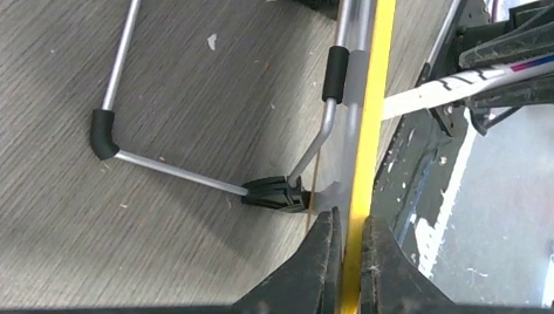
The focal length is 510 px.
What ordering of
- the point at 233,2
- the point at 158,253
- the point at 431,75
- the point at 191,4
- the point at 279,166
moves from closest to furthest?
the point at 158,253 → the point at 191,4 → the point at 233,2 → the point at 279,166 → the point at 431,75

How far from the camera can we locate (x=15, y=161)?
0.835 feet

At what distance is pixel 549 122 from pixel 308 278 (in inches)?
33.17

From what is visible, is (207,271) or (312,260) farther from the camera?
(207,271)

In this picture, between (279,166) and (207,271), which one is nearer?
(207,271)

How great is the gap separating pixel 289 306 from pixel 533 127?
777 millimetres

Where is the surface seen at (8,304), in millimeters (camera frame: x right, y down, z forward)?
(-121, 67, 250)

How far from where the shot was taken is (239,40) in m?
0.347

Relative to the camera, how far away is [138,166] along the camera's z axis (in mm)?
295

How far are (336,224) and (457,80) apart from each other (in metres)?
0.100

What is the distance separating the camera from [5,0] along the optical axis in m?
0.255

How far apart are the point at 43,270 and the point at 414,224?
0.334 metres

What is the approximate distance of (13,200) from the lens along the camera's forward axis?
0.253 meters

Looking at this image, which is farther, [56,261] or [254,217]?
[254,217]

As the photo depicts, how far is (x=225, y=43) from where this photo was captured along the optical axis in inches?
13.35

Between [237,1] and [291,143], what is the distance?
0.105 metres

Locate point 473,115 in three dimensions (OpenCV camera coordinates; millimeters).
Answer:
(236, -50, 581)

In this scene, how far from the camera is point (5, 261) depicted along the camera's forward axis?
0.250 meters

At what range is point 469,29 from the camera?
21.62 inches

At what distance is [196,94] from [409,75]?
253 millimetres

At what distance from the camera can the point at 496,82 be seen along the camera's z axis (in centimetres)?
19.3

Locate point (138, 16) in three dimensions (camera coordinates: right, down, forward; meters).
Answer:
(-0.076, -0.078, 0.299)

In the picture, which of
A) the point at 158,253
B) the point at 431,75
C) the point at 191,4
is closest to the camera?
the point at 158,253
